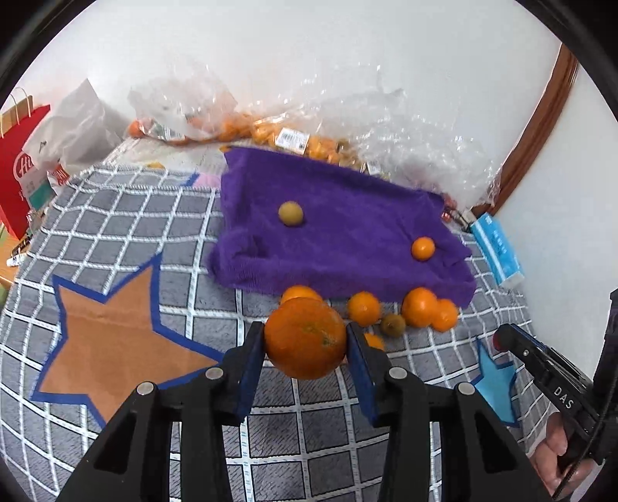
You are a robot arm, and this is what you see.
On a mirror-reversed display of this view, which side of the small green-brown fruit near (x=291, y=213) would the small orange near (x=423, y=248) show up on, right or left?
left

If image x increased to the left instead, would the x of the small green-brown fruit near (x=291, y=213) minus the x of the small orange near (x=423, y=248) be positive or negative?
positive

